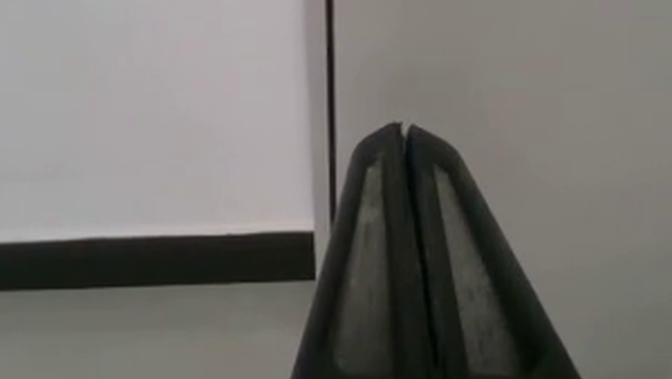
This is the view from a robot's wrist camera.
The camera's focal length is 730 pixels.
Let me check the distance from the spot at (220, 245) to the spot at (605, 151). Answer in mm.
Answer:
456 mm
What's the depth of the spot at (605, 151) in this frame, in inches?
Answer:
14.2 in
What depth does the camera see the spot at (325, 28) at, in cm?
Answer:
30.3 cm
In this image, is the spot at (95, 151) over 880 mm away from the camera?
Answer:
Nope
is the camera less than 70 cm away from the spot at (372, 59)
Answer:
Yep
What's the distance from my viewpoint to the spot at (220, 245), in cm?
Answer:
73.5 cm
